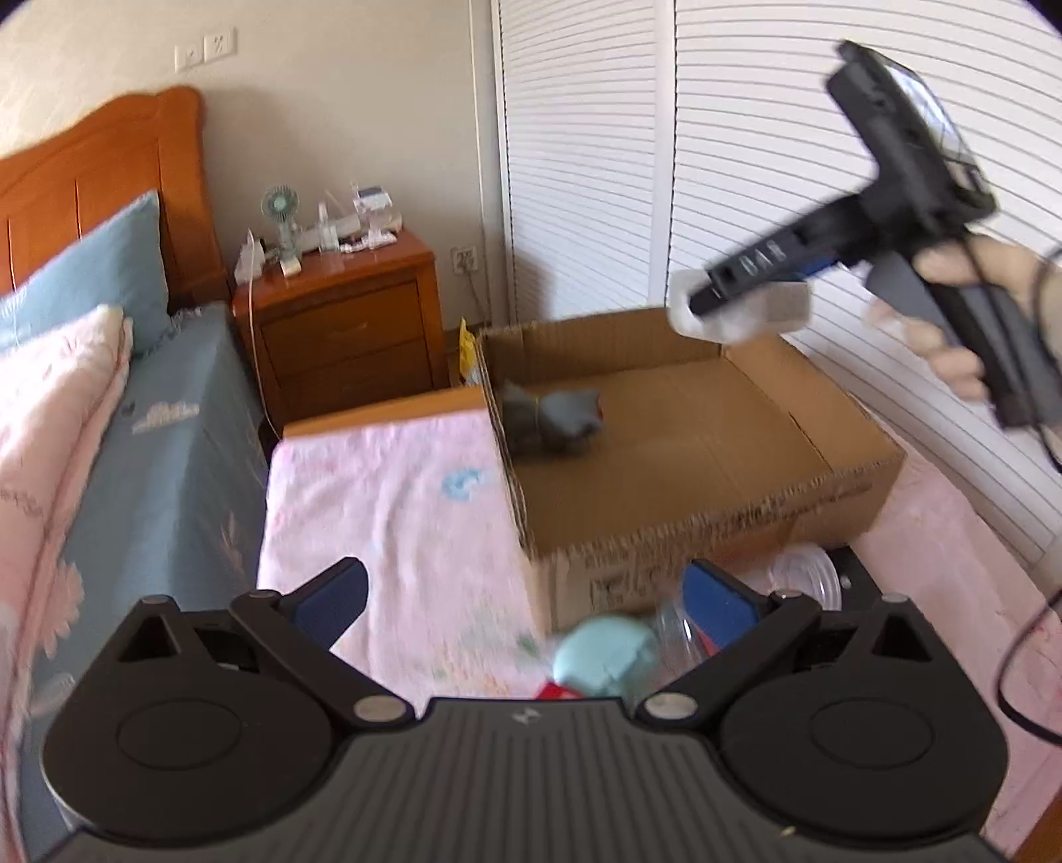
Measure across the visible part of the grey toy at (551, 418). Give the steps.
True size ≈ 4.1 cm
Edge pixels: (551, 393), (553, 451)
Size in the image = √((553 − 551)² + (451 − 393)²) = 58 px
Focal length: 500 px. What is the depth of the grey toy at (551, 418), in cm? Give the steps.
Depth = focal length × true size / size in the image = 500 × 4.1 / 58 = 35.3 cm
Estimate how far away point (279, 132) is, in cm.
100.9
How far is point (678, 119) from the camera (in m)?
0.64
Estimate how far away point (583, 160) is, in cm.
95.3
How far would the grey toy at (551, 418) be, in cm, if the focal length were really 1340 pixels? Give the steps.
Depth = focal length × true size / size in the image = 1340 × 4.1 / 58 = 94.7 cm
